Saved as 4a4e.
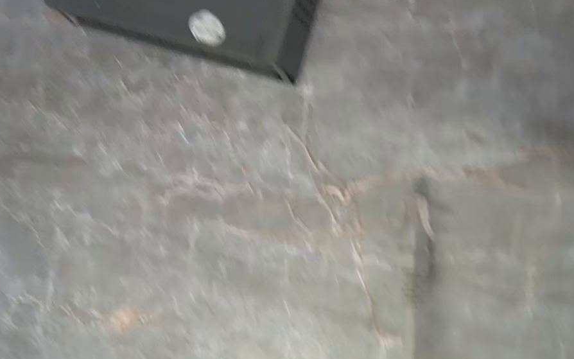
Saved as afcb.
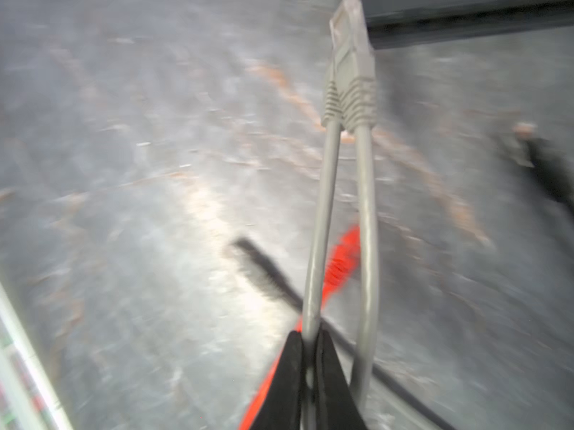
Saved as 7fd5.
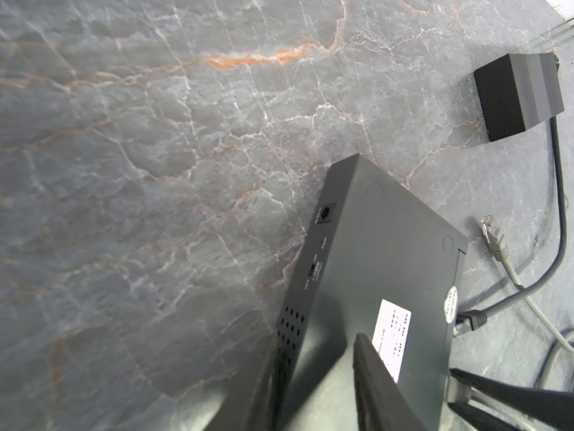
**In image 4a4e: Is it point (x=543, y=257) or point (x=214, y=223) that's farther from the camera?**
Point (x=214, y=223)

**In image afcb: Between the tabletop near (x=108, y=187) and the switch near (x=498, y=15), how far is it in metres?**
0.262 m

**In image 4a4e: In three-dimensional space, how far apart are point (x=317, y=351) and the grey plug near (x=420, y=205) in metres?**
0.082 m

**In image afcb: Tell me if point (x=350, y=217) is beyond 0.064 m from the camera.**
Yes

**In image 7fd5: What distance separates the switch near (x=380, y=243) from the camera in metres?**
0.110 m

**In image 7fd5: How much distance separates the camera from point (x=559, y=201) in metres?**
0.287 m

